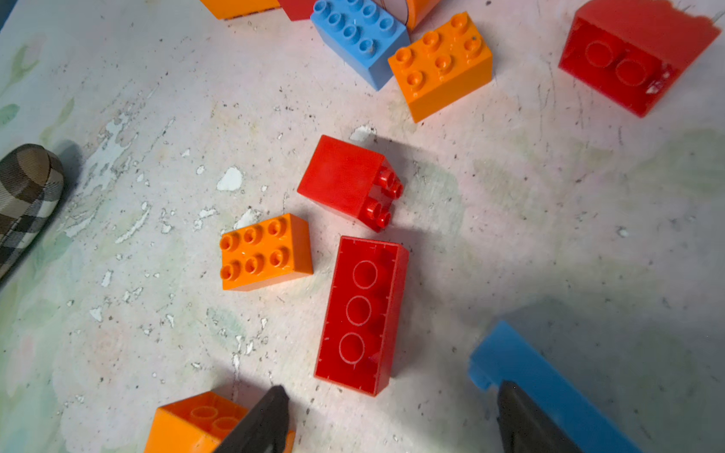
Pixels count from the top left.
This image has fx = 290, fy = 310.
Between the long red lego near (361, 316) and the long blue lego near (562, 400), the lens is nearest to the long blue lego.
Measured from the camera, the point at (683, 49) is 10.2 cm away.
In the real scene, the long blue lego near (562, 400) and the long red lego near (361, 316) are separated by 8.3 cm, point to point.
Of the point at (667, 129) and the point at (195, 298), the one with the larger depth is the point at (195, 298).
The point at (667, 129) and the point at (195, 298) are 28.1 cm apart.
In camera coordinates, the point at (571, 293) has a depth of 12.4 cm.
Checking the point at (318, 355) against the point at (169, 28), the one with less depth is the point at (318, 355).
